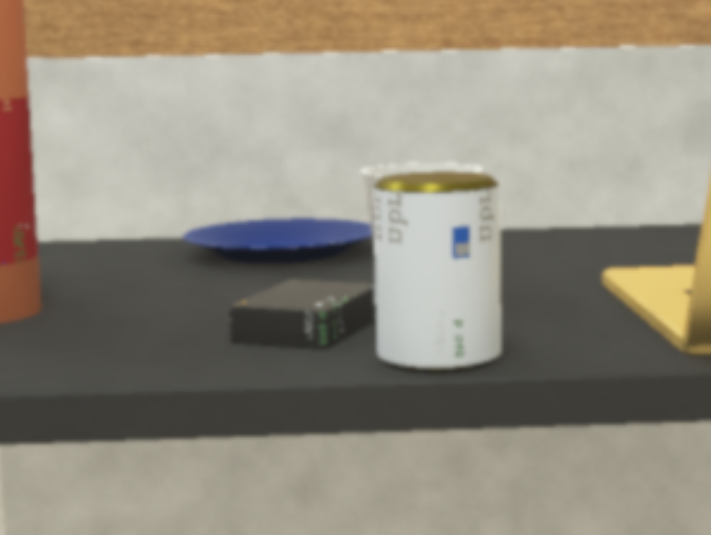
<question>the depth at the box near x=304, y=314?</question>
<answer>~82 centimeters</answer>
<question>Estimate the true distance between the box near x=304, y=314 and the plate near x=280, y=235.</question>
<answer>~42 centimeters</answer>
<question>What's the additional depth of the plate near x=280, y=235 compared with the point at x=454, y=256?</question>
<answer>~49 centimeters</answer>
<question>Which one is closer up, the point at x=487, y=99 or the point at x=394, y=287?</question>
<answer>The point at x=394, y=287</answer>
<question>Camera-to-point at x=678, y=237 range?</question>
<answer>~121 centimeters</answer>
